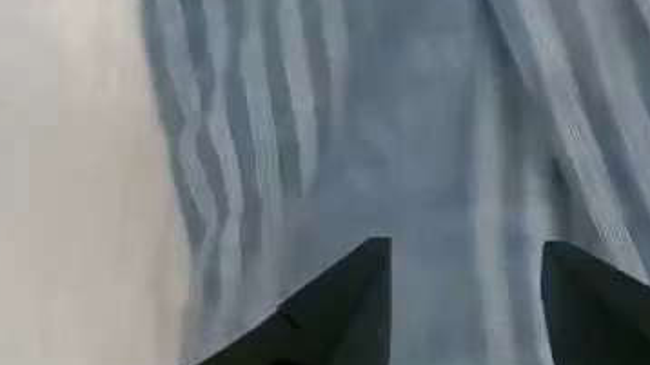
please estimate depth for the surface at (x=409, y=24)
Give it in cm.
19.9 cm.
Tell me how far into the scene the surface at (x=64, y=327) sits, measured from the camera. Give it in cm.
24.8 cm.
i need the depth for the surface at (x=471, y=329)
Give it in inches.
6.9 in.
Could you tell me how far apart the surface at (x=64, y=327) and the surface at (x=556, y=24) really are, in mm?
217 mm.
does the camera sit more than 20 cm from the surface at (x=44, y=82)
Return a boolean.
True
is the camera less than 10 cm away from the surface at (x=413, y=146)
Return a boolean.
False
